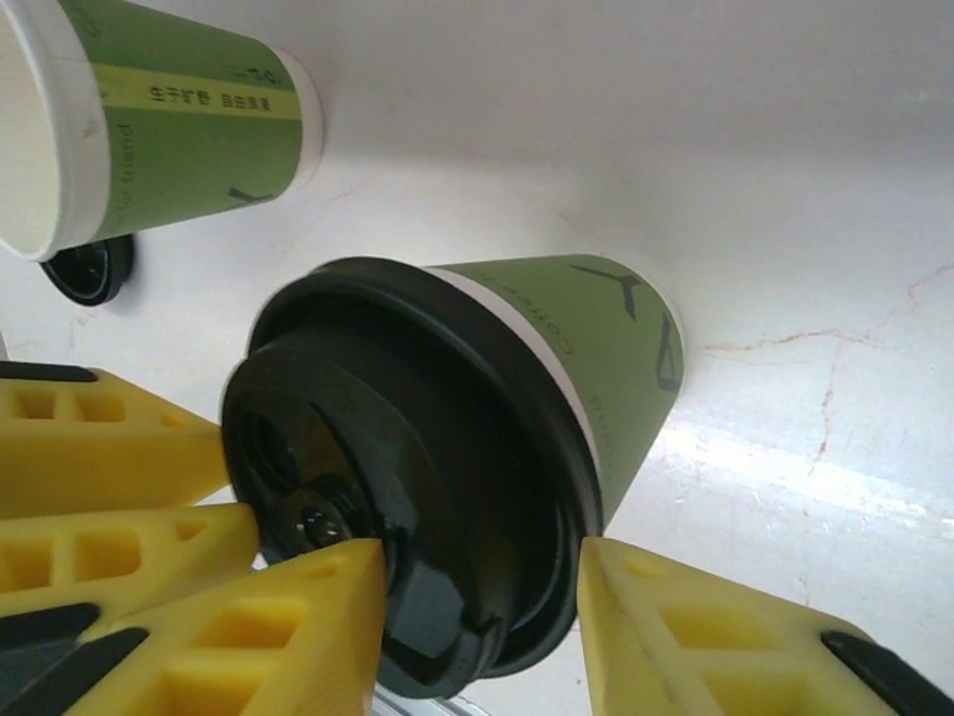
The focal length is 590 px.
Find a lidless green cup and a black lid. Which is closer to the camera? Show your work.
Lidless green cup: at (146, 118), depth: about 17.8 cm
Black lid: at (389, 413), depth: about 8.6 cm
Comparison: 8.6 < 17.8
Closer: black lid
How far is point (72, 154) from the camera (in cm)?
16.2
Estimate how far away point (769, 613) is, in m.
0.067
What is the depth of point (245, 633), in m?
0.073
